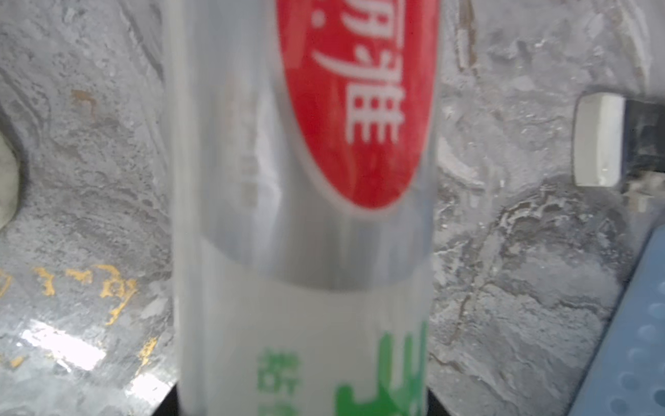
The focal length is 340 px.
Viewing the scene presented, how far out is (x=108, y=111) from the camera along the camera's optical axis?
12.9cm

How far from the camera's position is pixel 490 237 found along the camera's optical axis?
205mm

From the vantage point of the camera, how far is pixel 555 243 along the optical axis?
0.223m

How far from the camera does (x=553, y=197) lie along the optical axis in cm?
22.1

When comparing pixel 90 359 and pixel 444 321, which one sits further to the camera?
pixel 444 321

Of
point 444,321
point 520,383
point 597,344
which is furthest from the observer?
point 597,344

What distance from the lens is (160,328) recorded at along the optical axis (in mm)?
142

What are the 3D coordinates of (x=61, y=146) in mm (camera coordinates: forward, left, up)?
(124, 106, 23)

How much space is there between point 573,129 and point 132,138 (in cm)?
24.6

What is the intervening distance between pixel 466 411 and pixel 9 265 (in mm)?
232

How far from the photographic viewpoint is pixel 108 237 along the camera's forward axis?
13.2cm

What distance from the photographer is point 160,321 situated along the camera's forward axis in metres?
0.142

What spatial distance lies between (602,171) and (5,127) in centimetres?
29.3

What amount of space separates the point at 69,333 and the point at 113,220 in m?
0.045

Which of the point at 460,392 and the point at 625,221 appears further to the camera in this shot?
the point at 625,221

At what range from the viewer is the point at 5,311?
0.121 metres

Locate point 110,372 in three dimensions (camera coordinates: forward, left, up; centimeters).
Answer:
(13.5, 9.2, -6.3)

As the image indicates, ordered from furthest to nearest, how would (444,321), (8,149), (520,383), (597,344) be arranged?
(597,344), (520,383), (444,321), (8,149)

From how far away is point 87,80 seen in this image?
12.6cm

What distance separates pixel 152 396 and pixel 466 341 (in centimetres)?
16.3

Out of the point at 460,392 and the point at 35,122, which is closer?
the point at 35,122

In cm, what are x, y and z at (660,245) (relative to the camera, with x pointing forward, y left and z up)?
(24.8, -21.3, -2.2)
